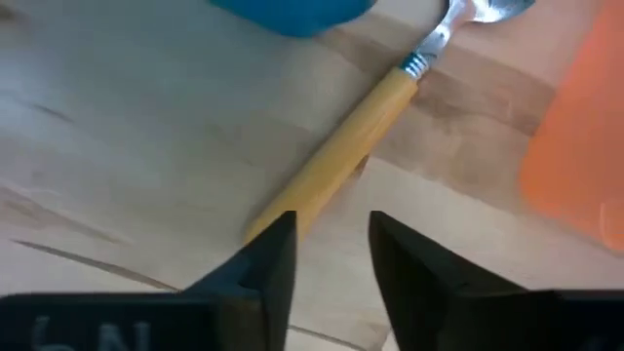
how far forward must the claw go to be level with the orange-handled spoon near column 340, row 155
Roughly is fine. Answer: 3 cm.
